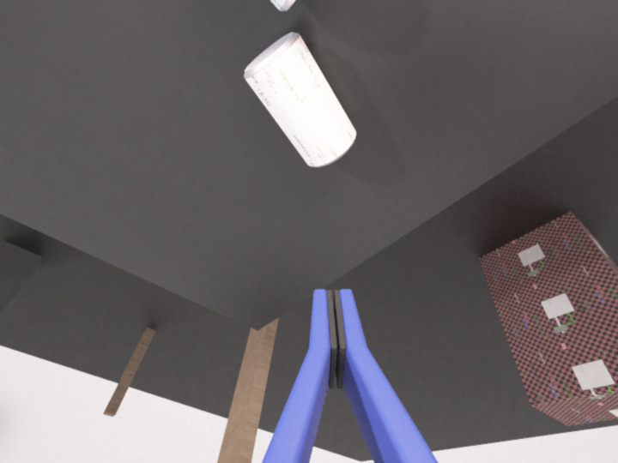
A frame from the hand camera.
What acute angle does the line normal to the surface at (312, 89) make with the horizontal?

44°

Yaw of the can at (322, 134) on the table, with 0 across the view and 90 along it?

57°

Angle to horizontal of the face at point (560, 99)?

0°

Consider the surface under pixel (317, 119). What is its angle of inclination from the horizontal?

25°

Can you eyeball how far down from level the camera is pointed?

45°

